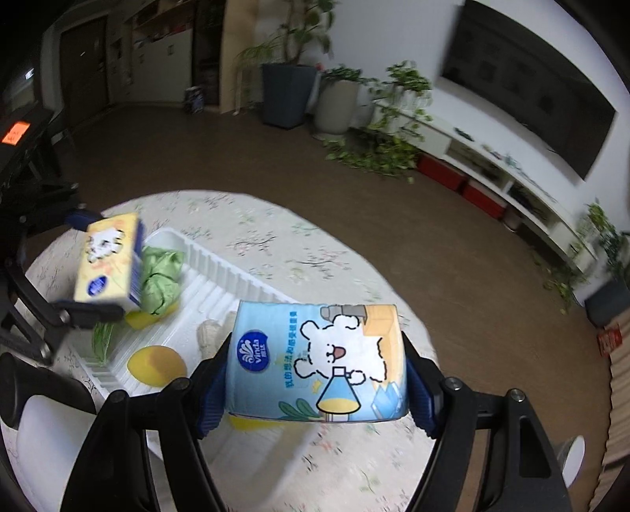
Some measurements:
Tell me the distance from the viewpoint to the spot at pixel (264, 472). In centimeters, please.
Close to 15.5 centimetres.

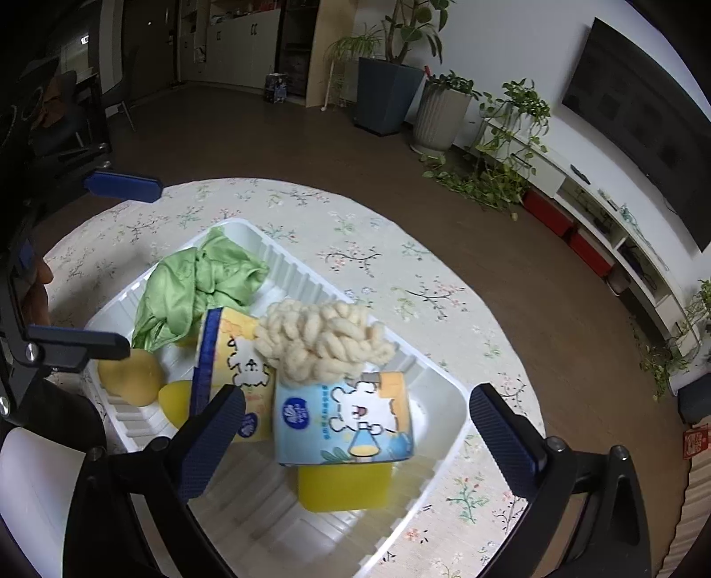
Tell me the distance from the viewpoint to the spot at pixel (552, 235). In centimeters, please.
Close to 128.7 centimetres.

